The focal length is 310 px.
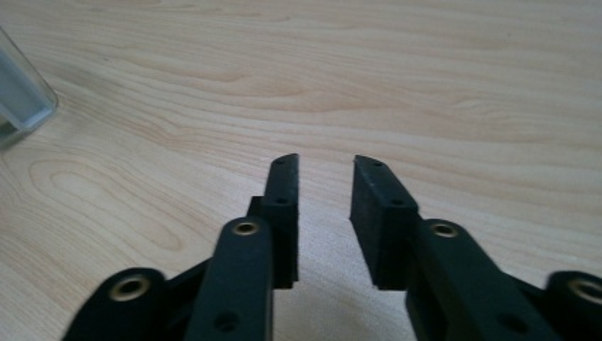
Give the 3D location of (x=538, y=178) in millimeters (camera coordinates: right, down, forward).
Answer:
(124, 4, 160)

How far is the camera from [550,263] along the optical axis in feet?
0.43

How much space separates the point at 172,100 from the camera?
227 millimetres

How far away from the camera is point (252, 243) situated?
65 millimetres

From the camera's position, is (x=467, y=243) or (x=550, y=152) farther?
(x=550, y=152)

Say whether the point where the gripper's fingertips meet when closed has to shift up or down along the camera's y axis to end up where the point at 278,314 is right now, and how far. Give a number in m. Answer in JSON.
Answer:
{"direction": "down", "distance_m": 0.053}

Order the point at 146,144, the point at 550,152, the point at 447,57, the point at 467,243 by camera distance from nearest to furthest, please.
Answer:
the point at 467,243, the point at 550,152, the point at 146,144, the point at 447,57

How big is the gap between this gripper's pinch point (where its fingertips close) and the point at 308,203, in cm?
5.0

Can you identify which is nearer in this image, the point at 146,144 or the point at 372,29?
the point at 146,144

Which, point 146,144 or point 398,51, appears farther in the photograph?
point 398,51

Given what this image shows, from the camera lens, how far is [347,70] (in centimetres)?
23.4

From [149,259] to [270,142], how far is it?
9.2cm

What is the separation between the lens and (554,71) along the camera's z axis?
214mm

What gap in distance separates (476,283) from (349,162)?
125 millimetres

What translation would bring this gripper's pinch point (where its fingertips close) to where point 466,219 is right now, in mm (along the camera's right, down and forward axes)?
(71, 17, 36)

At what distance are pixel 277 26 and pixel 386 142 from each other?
17.3 centimetres

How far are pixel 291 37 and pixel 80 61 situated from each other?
0.19 metres

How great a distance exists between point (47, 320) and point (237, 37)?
24.3 cm

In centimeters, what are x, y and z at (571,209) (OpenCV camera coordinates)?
(13.0, 1.9, 14.7)

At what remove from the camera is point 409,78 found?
22.1 cm

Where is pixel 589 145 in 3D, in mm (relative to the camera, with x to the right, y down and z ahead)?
(161, -14, 171)

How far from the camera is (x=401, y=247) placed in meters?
0.08

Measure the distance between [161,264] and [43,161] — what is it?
0.12 m

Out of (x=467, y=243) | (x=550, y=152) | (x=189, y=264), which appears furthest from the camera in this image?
(x=550, y=152)

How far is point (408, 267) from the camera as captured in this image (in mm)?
76

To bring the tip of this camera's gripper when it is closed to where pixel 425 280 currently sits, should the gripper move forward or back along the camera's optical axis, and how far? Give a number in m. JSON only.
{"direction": "back", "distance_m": 0.046}

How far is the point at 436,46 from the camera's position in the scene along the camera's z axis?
24.6 centimetres
